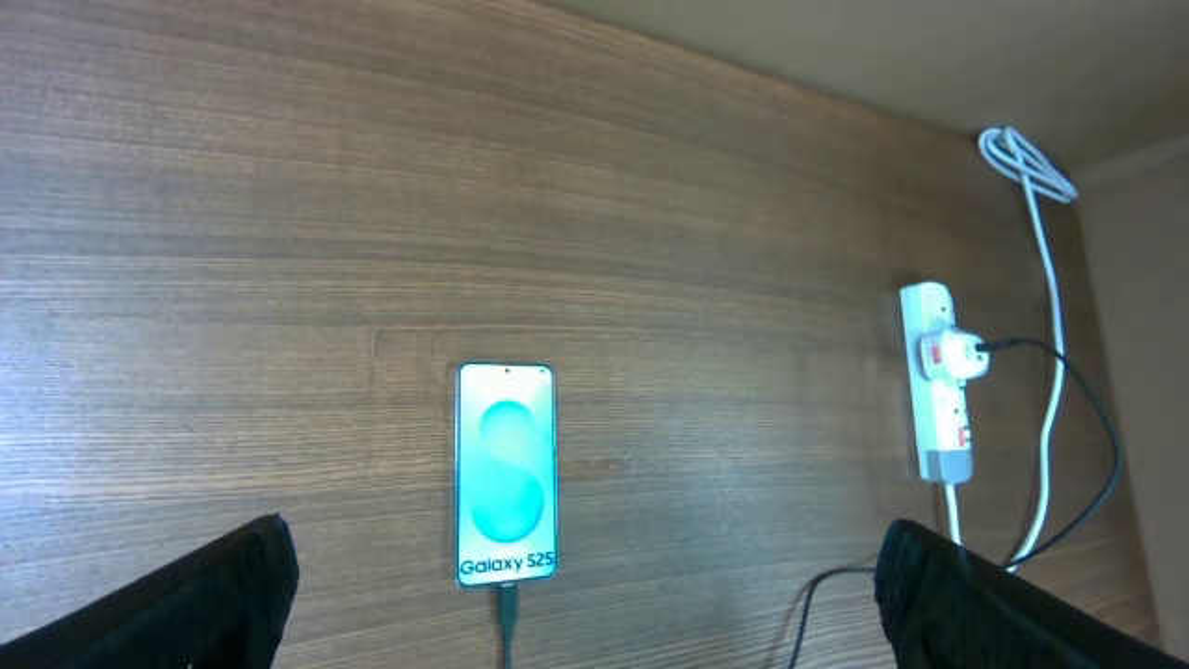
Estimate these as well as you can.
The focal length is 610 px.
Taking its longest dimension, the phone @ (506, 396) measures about 14 centimetres.
